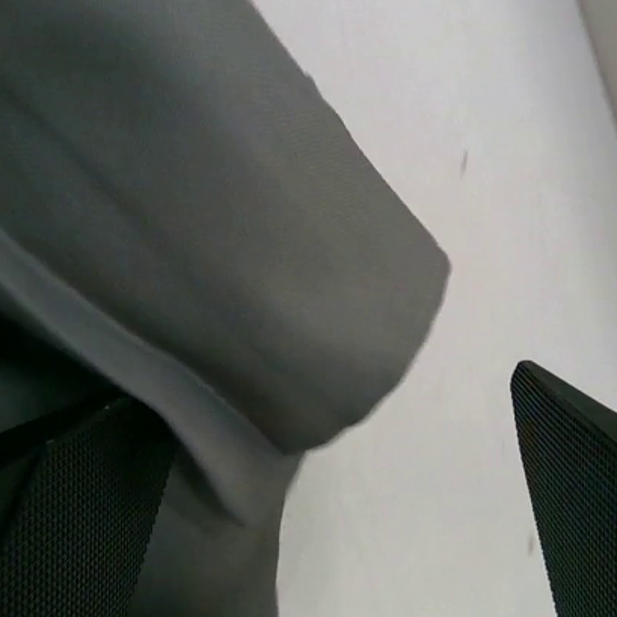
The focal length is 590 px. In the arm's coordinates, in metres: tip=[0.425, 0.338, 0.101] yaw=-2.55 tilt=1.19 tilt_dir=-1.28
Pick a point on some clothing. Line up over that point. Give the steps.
Clothing: pixel (113, 165)
Spot straight below the gripper: (345, 374)
Offset right in the picture ≈ -0.062 m
Offset up in the picture ≈ 0.035 m
Picture right, in the arm's axes = (cos(yaw), sin(yaw)) = (cos(-2.55), sin(-2.55)) = (-0.830, -0.558)
Picture up, in the arm's axes = (-sin(yaw), cos(yaw)) = (0.558, -0.830)
Move = offset right * picture right + offset up * picture up = -0.062 * (-0.830, -0.558) + 0.035 * (0.558, -0.830) = (0.071, 0.006) m
Target = tip + move = (0.425, 0.338) + (0.071, 0.006) = (0.496, 0.344) m
Length of the move = sqrt(0.071^2 + 0.006^2) = 0.071 m
Already lined up (within 0.02 m)? 0.071 >= 0.02, so no
